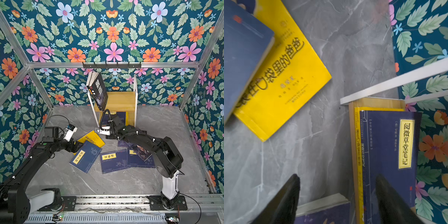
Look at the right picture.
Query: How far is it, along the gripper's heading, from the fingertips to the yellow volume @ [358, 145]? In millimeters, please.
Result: Close to 111 mm.
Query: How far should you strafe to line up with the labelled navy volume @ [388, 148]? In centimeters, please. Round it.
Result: For the labelled navy volume @ [388, 148]: 10 cm to the right.
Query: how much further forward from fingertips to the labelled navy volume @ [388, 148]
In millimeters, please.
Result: About 111 mm, forward only.
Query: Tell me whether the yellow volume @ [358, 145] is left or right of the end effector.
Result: Right, I think.
